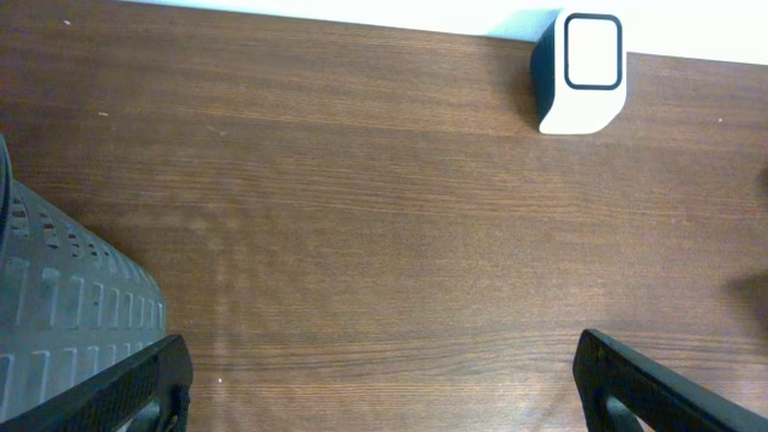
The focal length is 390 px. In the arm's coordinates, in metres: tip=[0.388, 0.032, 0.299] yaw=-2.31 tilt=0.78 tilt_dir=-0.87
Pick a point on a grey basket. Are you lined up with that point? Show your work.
Grey basket: at (81, 299)
Spot straight below the gripper: (343, 345)
Offset right in the image ≈ -0.144 m
Offset up in the image ≈ 0.023 m
Image right, in the arm's axes = (cos(yaw), sin(yaw)) = (cos(-2.31), sin(-2.31)) = (-0.674, -0.739)
Image up, in the arm's axes = (-sin(yaw), cos(yaw)) = (0.739, -0.674)
Move = offset right * image right + offset up * image up = -0.144 * (-0.674, -0.739) + 0.023 * (0.739, -0.674) = (0.114, 0.091) m
Target = tip + move = (0.388, 0.032) + (0.114, 0.091) = (0.502, 0.123) m
Length of the move = sqrt(0.114^2 + 0.091^2) = 0.146 m
Lined up (within 0.02 m)? 0.146 >= 0.02, so no
